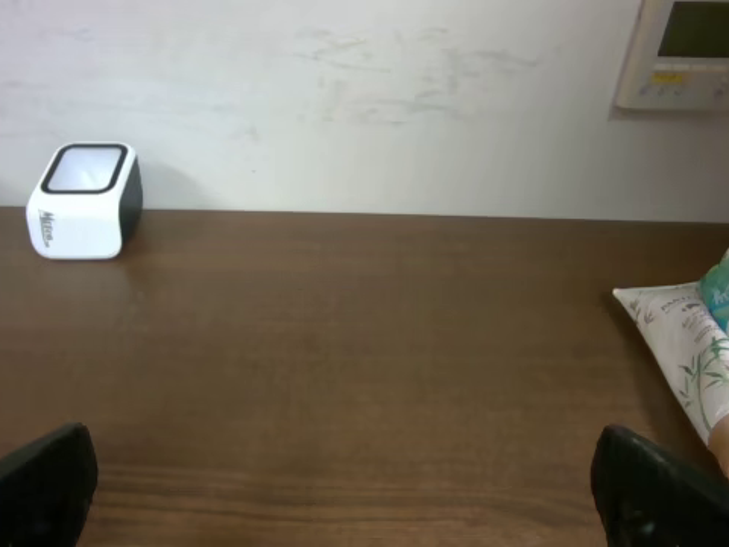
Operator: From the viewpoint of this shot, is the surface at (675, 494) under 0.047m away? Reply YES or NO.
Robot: NO
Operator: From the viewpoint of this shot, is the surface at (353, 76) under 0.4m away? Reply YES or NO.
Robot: NO
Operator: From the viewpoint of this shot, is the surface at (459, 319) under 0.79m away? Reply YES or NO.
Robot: YES
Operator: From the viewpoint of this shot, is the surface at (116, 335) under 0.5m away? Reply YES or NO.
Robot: YES
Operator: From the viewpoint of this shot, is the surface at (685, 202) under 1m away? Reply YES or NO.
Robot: YES
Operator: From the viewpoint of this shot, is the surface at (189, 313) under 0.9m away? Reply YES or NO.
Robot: YES
